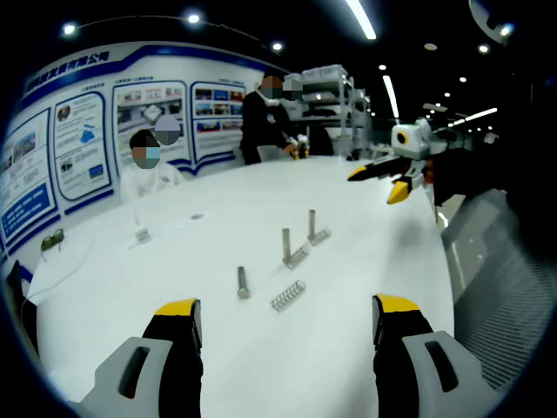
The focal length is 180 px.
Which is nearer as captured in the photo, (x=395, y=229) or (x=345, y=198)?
(x=395, y=229)

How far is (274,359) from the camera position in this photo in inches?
5.57

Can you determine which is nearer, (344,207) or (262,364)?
(262,364)

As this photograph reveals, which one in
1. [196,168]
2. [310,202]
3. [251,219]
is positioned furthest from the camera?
[196,168]

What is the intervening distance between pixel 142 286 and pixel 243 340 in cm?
20.1

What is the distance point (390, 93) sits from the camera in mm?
3712

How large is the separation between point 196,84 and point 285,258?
2.442 metres

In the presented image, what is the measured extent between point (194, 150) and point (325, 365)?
2.385m

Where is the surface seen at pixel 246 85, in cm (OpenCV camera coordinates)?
(-56.3, -196.0, 230.9)

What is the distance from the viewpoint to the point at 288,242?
0.278m

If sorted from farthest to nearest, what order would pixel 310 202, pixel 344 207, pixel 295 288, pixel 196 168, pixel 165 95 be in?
pixel 196 168
pixel 165 95
pixel 310 202
pixel 344 207
pixel 295 288

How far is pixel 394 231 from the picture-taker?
356mm

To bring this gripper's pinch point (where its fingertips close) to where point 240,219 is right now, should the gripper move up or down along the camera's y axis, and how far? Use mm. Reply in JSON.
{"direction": "up", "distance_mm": 45}

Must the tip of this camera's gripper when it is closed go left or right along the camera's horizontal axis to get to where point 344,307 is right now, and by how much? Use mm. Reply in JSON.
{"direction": "right", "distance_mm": 71}

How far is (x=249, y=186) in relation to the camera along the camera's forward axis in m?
0.754

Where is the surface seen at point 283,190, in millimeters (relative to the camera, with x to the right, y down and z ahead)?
(-1, -86, 676)

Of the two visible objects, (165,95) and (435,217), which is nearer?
(435,217)

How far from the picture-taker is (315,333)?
0.169 m

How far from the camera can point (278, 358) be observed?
143 millimetres

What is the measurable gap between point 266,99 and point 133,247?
1.528m

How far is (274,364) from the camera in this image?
5.35 inches

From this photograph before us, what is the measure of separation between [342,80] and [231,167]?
1.972 m

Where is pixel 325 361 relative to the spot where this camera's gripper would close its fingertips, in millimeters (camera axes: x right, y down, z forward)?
(37, 86, 19)

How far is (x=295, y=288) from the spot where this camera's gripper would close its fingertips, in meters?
0.129

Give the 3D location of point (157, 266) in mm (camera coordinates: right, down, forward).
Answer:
(-231, 98, 274)

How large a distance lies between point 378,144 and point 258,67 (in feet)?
13.741

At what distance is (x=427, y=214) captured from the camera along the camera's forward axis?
16.48 inches
